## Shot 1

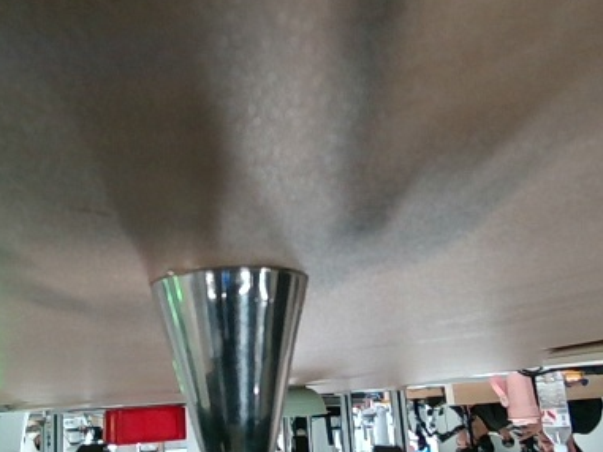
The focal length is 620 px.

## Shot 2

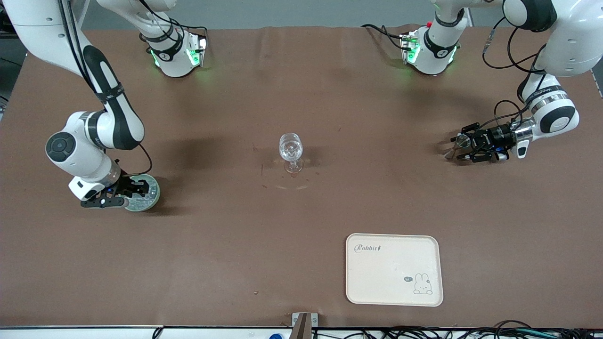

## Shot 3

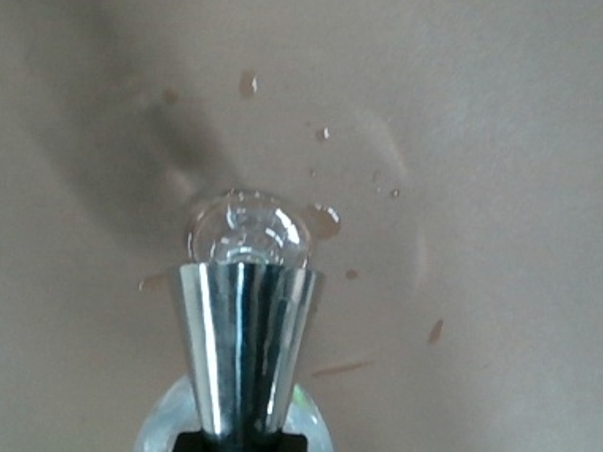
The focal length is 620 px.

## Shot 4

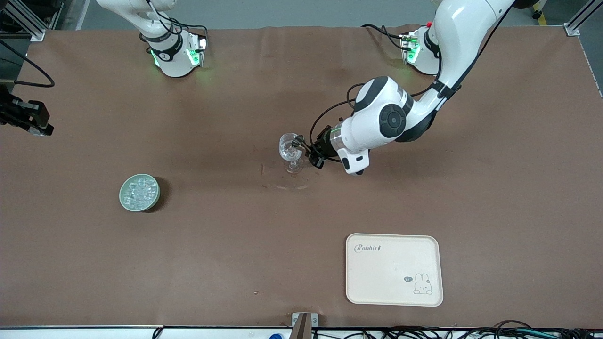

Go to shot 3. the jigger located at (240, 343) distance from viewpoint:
5.5 in
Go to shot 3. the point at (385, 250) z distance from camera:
13.5 in
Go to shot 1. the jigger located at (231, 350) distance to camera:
5.5 in
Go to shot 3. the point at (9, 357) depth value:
15.3 in
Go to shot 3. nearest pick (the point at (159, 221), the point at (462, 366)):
the point at (159, 221)
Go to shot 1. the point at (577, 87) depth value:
2.8 in
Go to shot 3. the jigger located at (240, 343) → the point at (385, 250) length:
8.4 in
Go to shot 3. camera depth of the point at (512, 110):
11.7 in
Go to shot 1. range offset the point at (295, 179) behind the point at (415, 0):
1.5 in
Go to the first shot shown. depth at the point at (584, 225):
5.1 in
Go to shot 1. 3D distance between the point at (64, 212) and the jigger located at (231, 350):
2.2 in
